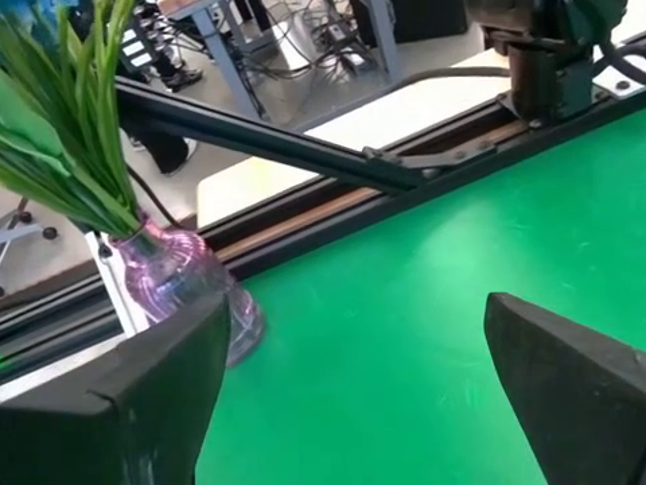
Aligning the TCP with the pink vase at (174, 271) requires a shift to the left.
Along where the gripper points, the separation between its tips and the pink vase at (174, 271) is 16.6 cm.
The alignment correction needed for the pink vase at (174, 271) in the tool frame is 10.5 cm left and 6.5 cm down.
